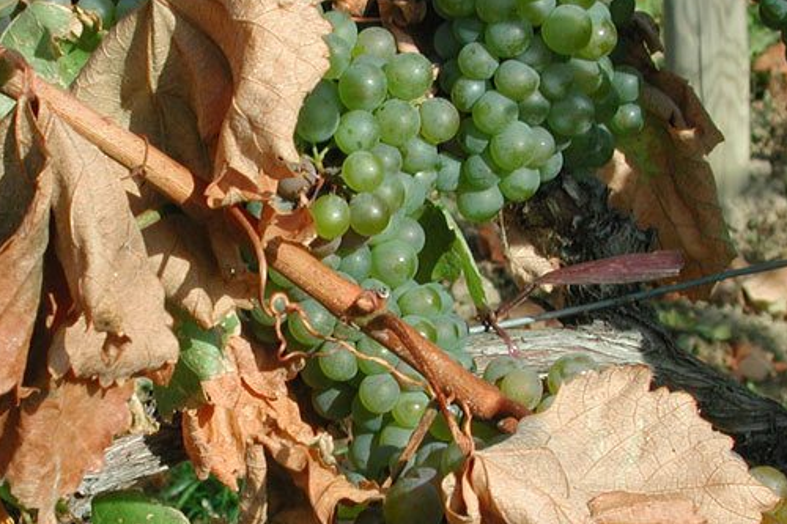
[request] Need to know the nearer one: the fallen dry leaf located at 586,502 or the metal wire located at 740,271. Answer in a sentence.
[reply] The closer one is the fallen dry leaf.
